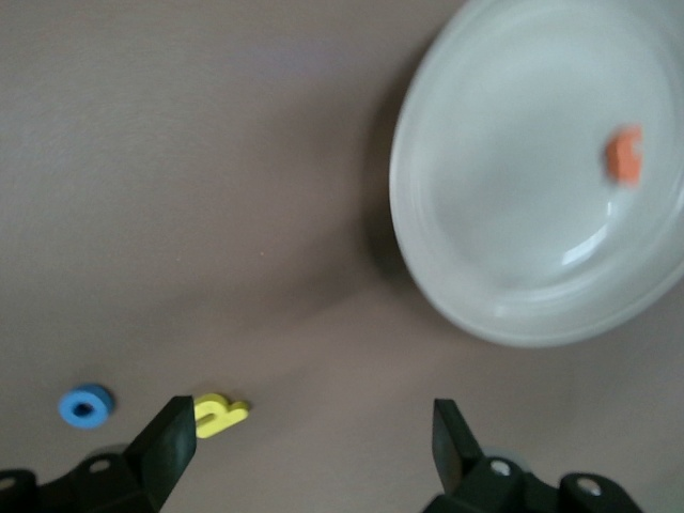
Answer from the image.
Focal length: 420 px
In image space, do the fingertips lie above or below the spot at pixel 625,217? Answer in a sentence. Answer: In the image, the fingertips are below the spot at pixel 625,217.
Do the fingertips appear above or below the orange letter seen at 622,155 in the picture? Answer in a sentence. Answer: In the picture, the fingertips are below the orange letter seen at 622,155.
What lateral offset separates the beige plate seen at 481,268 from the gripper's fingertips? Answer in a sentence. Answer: Compared with the fingertips, the beige plate seen at 481,268 sits off to the side by 9.2 cm to the right.
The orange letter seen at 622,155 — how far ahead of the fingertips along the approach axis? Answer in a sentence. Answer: Looking down the gripper's axis, the fingertips are behind the orange letter seen at 622,155 by 7.4 cm.
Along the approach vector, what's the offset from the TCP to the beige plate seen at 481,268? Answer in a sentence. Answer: The beige plate seen at 481,268 lies ahead of the gripper tips, along the gripper axis, by 8.5 cm.
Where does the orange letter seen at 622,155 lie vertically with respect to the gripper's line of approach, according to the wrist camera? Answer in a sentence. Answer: The TCP, moving up or down in the tool frame to center on the orange letter seen at 622,155, needs to go 10.9 cm up.
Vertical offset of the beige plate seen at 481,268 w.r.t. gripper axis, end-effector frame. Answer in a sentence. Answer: In the tool frame, the beige plate seen at 481,268's up/down displacement from the approach line is 4.4 cm up.
